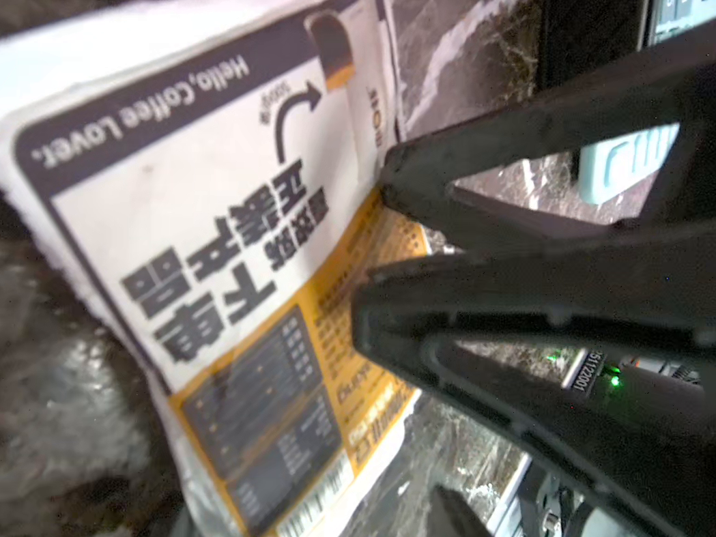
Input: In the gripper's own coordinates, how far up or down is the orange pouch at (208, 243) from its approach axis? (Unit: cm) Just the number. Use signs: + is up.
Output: 5.2
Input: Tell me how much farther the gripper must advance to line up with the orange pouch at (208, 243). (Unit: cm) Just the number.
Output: 1.3
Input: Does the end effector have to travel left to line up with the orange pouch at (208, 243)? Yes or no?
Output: yes
